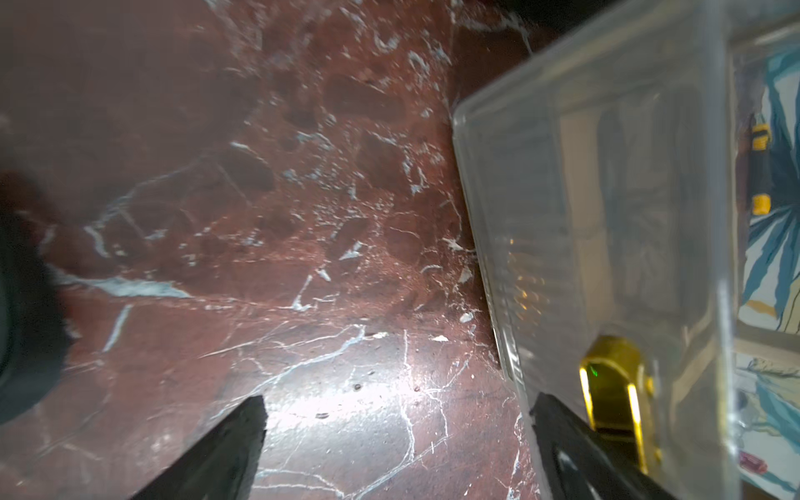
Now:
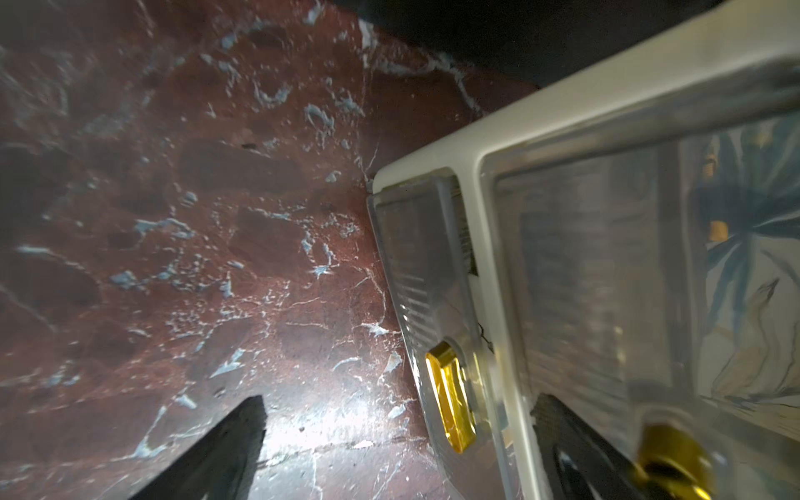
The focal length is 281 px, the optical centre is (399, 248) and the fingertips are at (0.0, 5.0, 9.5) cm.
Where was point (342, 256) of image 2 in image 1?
[430, 180]
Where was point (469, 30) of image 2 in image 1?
out of view
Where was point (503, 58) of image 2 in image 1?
[563, 16]
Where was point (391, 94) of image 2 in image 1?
[471, 47]
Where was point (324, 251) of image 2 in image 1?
[418, 174]
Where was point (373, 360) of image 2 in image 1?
[450, 270]
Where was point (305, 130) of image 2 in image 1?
[408, 73]
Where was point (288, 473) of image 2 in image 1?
[387, 347]
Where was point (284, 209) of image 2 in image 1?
[392, 135]
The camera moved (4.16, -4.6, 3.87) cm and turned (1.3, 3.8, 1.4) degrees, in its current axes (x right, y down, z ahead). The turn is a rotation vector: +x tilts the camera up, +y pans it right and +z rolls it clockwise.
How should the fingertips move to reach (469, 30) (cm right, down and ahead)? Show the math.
In image 1: out of view, so can't triangulate
Depth: about 16.8 cm
Right of the camera: about 4.2 cm
Down from the camera: about -12.3 cm
Offset = (right, down, depth) - fingertips = (4.2, -12.3, 16.8) - (0.0, 5.0, 9.5) = (4.2, -17.3, 7.3) cm
Between the fingers? no
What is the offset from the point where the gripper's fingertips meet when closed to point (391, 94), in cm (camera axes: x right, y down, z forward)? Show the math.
In image 1: (471, 47)
Lens distortion: small
Without the rotation = (471, 47) rotated by (-1.3, -3.8, -1.4) degrees = (446, 58)
Parallax in x = 446 - 391 = 55 px
Pixels from centre = 446 - 399 = 47 px
Depth = (focal length * move right - pixels from centre * move ahead) / parallax = (281 * 4.16 - 47 * 3.87) / 55 = (1168.96 - 181.89) / 55 = 987.07 / 55 = 17.9 cm
Right of the camera: about -0.6 cm
Down from the camera: about -9.2 cm
Offset = (right, down, depth) - fingertips = (-0.6, -9.2, 17.9) - (0.0, 5.0, 9.5) = (-0.6, -14.2, 8.4) cm
Between the fingers? no
